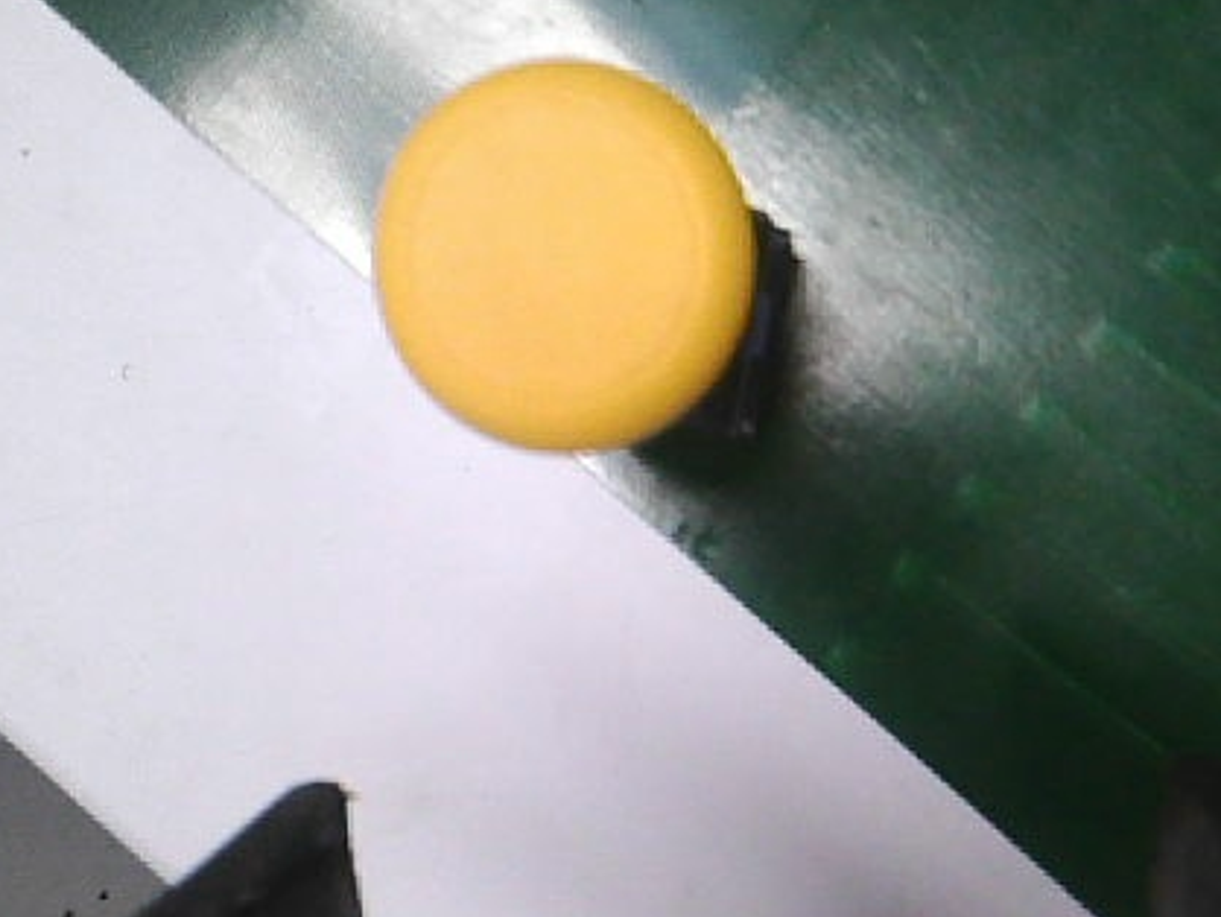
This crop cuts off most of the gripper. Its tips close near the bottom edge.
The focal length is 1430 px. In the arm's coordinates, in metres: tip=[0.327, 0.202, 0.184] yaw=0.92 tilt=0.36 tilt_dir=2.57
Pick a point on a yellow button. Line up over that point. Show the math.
Yellow button: pixel (568, 249)
Where the gripper would land: (807, 655)
Offset right in the picture ≈ -0.017 m
Offset up in the picture ≈ 0.052 m
Picture right, in the arm's axes = (cos(yaw), sin(yaw)) = (cos(0.92), sin(0.92)) = (0.606, 0.796)
Picture up, in the arm's axes = (-sin(yaw), cos(yaw)) = (-0.796, 0.606)
Move = offset right × picture right + offset up × picture up = -0.017 × (0.606, 0.796) + 0.052 × (-0.796, 0.606) = (-0.052, 0.018) m
Target = tip + move = (0.327, 0.202) + (-0.052, 0.018) = (0.275, 0.220) m
Distance to move = √((-0.052)² + 0.018²) = 0.055 m
Lined up already (within 0.02 m)? 0.055 ≥ 0.02, so no
